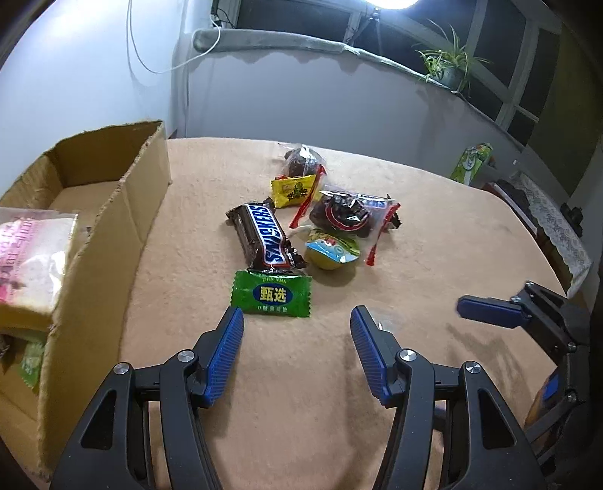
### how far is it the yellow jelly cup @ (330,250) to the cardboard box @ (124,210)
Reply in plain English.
Around 13.2 cm, point to point.

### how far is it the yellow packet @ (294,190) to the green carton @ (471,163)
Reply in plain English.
Around 95.0 cm, point to point.

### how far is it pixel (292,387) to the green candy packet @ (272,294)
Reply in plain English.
Around 5.4 cm, point to point.

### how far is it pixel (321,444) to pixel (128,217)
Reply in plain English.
Around 16.6 cm, point to point.

